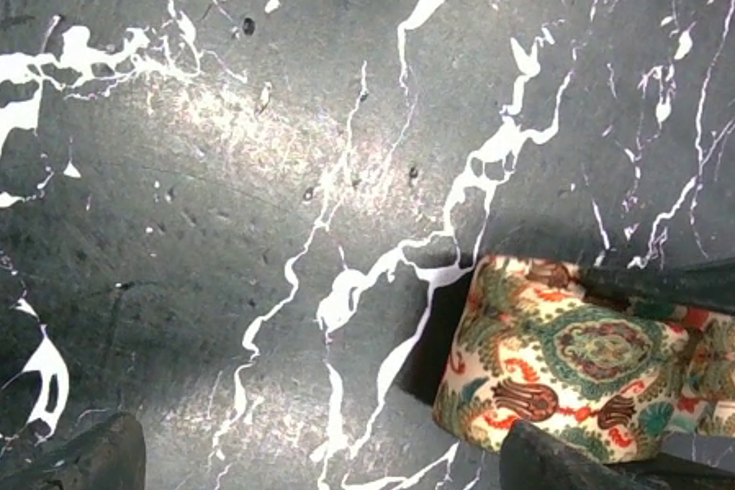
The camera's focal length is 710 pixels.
the roll near x=585, y=364 left-right relation to gripper ... right
forward reach from the fingertips to the roll near x=585, y=364 (centimetres) ... 4
